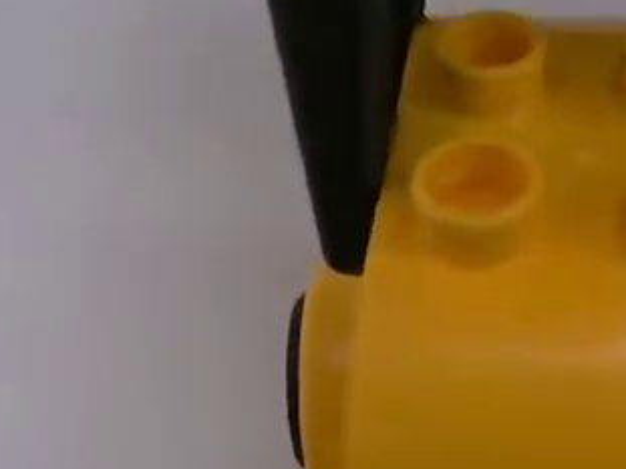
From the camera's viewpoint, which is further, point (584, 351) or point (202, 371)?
point (202, 371)

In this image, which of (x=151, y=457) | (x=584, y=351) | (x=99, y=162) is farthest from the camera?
(x=99, y=162)

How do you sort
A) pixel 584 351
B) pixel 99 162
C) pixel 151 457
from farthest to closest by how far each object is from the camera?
pixel 99 162 → pixel 151 457 → pixel 584 351

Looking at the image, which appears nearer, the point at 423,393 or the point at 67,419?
the point at 423,393

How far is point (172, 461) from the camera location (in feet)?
0.425

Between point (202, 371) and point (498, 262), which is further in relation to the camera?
point (202, 371)

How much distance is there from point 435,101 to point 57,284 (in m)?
0.106

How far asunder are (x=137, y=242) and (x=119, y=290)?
0.43 inches

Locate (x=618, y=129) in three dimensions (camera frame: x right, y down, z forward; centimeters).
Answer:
(2.5, -0.9, 6.2)

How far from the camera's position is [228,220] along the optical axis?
15.7 centimetres

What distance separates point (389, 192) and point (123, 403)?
0.089m

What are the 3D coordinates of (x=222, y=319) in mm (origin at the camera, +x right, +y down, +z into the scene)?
(-16, 15, 144)

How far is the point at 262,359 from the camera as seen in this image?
5.44 inches

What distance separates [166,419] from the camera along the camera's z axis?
0.441ft

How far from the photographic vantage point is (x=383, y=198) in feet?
0.205

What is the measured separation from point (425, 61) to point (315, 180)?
15mm

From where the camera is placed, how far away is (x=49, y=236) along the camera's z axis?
16.2 cm

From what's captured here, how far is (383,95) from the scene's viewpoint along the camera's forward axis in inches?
2.47

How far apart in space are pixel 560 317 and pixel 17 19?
182 millimetres

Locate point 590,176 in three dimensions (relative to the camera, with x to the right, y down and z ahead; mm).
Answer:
(22, -5, 60)

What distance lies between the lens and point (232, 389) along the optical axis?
13.6cm

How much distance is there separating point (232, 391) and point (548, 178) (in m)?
0.087

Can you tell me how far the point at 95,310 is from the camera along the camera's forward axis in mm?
149
